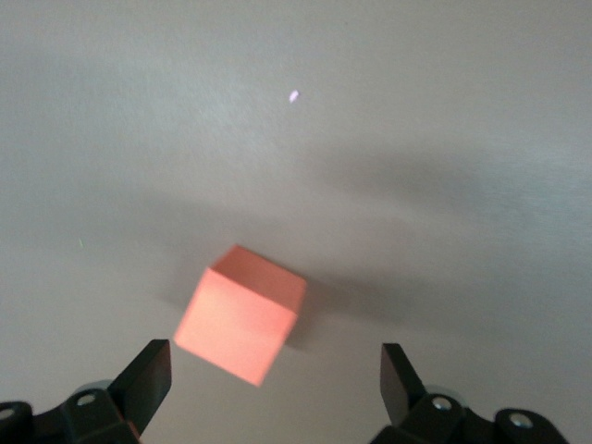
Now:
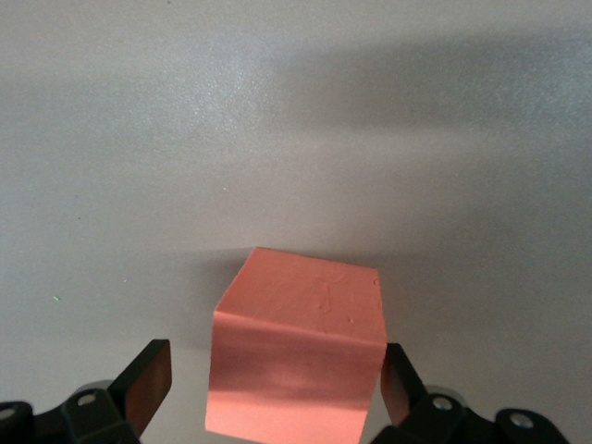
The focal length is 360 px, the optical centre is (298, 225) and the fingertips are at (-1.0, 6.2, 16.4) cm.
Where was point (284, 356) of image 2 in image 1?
[240, 304]
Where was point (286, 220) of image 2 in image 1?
[257, 234]
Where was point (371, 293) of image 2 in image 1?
[298, 290]
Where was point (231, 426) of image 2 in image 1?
[191, 342]
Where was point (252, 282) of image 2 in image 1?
[231, 262]
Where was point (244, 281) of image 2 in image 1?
[227, 259]
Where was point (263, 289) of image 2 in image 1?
[237, 267]
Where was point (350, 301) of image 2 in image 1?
[284, 289]
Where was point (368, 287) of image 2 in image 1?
[298, 287]
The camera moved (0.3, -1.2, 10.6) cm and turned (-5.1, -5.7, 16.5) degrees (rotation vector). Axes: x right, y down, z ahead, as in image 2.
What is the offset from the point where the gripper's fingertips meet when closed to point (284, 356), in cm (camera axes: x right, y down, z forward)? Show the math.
Same point in image 1: (240, 304)
Lens distortion: small
Without the rotation = (240, 304) rotated by (5.1, 5.7, -16.5) degrees = (296, 279)
Disparity in y = 279 - 356 = -77 px
Pixels from centre = 279 - 225 = 54 px
Depth = (focal length · move down - pixels from centre · move ahead) / disparity = (360 · (-1.2) - 54 · 10.6) / (-77) = (-432 - 572.4) / (-77) = -1004.4 / (-77) = 13.0 cm
Right of the camera = (x - centre x) · depth / focal length = (284 - 298) · 13.0 / 360 = -0.5 cm
Down from the camera = (y - centre y) · depth / focal length = (356 - 225) · 13.0 / 360 = 4.7 cm
From the fingertips = (right, down, depth) - fingertips = (-0.5, 4.7, 13.0) - (-1.0, 6.2, 16.4) = (0.5, -1.5, -3.4) cm
Would the fingertips close on that exact spot? maybe
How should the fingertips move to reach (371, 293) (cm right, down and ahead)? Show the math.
Same point in image 1: (298, 290)
Lens distortion: small
Without the rotation = (298, 290) rotated by (5.1, 5.7, -16.5) degrees = (347, 250)
Disparity in y = 250 - 293 = -43 px
Pixels from centre = 250 - 225 = 25 px
Depth = (focal length · move down - pixels from centre · move ahead) / disparity = (360 · (-1.2) - 25 · 10.6) / (-43) = (-432 - 265) / (-43) = -697 / (-43) = 16.2 cm
Right of the camera = (x - centre x) · depth / focal length = (371 - 298) · 16.2 / 360 = 3.3 cm
Down from the camera = (y - centre y) · depth / focal length = (293 - 225) · 16.2 / 360 = 3.1 cm
From the fingertips = (right, down, depth) - fingertips = (3.3, 3.1, 16.2) - (-1.0, 6.2, 16.4) = (4.3, -3.1, -0.2) cm
Would the fingertips close on that exact spot? no
